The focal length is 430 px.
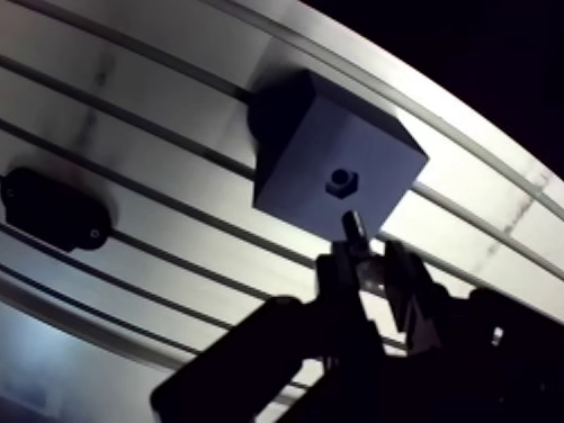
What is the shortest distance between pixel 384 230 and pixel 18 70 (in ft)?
1.023

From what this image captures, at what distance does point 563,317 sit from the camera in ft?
1.328

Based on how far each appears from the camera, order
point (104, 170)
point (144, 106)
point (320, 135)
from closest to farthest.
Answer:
point (320, 135) → point (144, 106) → point (104, 170)

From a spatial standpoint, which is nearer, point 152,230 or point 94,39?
point 94,39

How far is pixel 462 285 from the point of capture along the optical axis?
0.372 metres

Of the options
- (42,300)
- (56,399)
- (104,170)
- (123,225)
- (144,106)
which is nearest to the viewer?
(144,106)

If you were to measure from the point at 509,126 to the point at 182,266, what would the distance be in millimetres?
288

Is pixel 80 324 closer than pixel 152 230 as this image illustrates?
No

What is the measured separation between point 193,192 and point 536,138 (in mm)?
274

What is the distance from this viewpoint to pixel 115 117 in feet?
0.945

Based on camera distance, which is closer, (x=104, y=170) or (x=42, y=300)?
(x=104, y=170)

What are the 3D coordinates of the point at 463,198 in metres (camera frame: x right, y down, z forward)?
(0.144, -0.011, 0.324)

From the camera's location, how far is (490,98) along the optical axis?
0.284 m

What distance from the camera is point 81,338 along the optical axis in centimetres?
38.4

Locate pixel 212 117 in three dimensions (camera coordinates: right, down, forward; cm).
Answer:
(-4.8, -6.5, 29.0)

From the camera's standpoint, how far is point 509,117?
0.953 feet

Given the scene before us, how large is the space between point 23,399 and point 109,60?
452 millimetres

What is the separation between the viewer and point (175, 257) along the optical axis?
14.01 inches

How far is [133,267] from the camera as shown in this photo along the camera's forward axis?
355 mm

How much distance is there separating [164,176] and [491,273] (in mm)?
298

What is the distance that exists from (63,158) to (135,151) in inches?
2.47

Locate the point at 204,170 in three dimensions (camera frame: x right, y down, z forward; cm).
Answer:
(-5.6, -3.0, 31.0)

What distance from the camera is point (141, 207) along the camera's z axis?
32.6 centimetres
